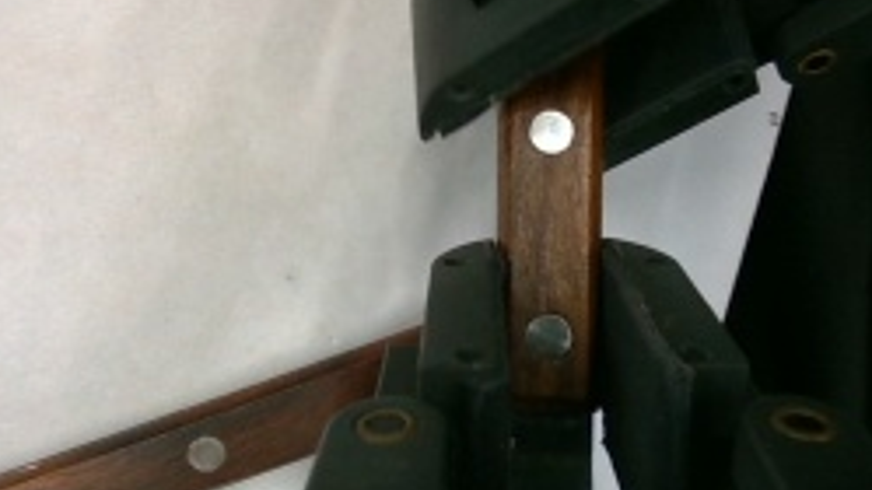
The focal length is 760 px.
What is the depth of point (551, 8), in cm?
7.8
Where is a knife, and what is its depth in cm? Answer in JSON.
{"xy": [253, 432], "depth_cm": 12.6}
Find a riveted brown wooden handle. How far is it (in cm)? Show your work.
Pixel: (106, 481)
Edge pixels: (183, 410), (211, 489)
Size in pixels = sqrt((211 - 183)^2 + (489 - 410)^2) = 84 px
Physical size ≈ 1.4 cm
Depth = focal length * physical size / size in pixels = 760 * 1.4 / 84 = 12.7 cm
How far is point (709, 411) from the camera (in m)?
0.069
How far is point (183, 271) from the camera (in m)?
0.132
